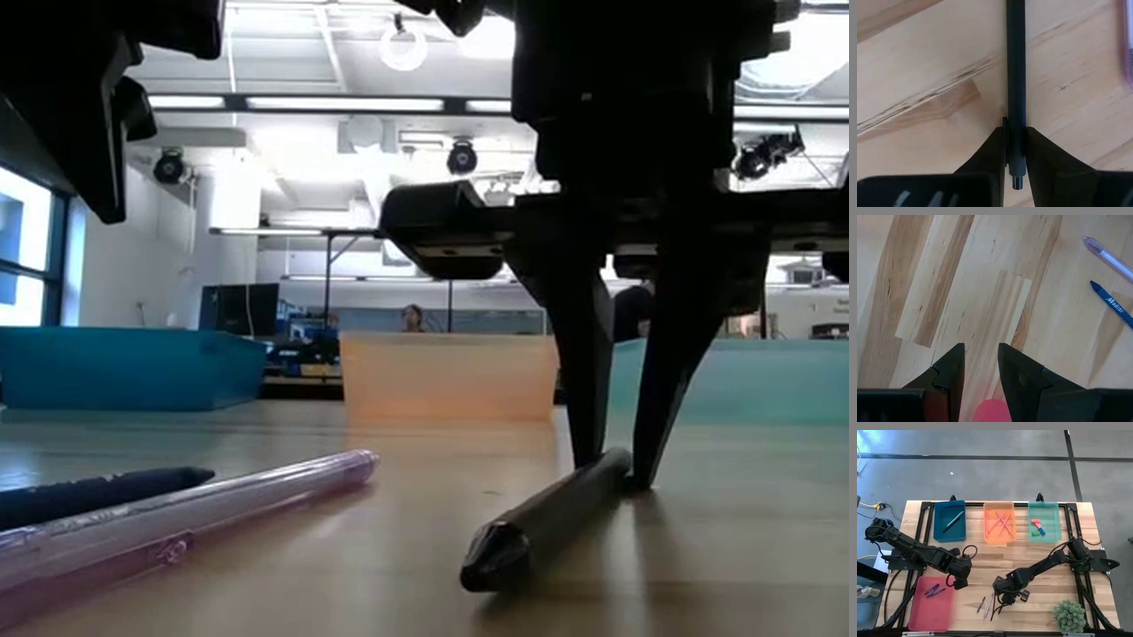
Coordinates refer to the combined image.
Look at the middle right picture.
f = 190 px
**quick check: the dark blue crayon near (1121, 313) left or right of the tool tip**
right

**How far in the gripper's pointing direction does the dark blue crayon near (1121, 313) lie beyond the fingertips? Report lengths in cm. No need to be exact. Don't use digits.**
eleven centimetres

